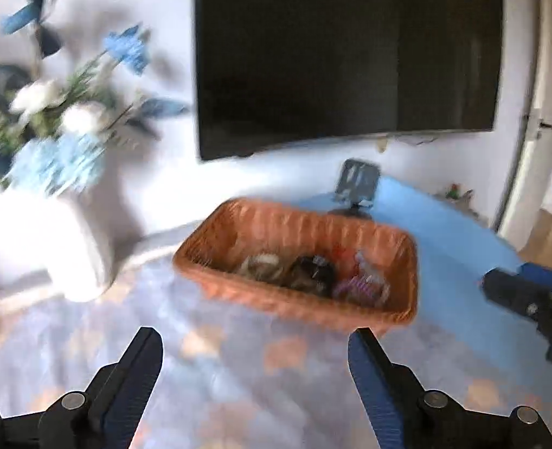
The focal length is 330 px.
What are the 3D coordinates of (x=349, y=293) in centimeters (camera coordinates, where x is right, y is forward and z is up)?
(8.9, 39.1, -8.3)

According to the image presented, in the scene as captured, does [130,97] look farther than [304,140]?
No

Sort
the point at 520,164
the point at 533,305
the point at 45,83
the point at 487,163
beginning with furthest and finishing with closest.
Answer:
the point at 520,164, the point at 487,163, the point at 45,83, the point at 533,305

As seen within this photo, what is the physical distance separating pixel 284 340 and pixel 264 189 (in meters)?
0.326

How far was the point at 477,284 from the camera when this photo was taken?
0.470 meters

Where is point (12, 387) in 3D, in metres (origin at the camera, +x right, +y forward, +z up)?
(-0.299, 0.259, -0.182)

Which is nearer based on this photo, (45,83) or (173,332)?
(45,83)

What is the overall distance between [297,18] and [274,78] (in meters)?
0.093

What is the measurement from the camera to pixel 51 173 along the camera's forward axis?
0.287 m

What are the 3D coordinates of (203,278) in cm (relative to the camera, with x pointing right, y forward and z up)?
(-8.1, 36.9, -6.0)

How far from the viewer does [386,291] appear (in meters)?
0.413

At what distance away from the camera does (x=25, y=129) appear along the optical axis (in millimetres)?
302

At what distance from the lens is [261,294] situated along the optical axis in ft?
1.149

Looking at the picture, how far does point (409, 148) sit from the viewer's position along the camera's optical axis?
2.750 ft

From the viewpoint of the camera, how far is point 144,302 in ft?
1.332

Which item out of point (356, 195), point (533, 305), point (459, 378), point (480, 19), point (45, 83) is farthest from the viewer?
point (480, 19)

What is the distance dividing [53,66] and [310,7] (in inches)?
13.87

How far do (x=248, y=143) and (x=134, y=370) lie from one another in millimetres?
388

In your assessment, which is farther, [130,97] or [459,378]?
[130,97]

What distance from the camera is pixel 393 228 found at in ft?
1.538

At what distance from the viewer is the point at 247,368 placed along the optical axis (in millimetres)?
332

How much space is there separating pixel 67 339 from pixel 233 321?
213 millimetres

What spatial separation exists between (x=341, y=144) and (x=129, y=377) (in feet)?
2.203
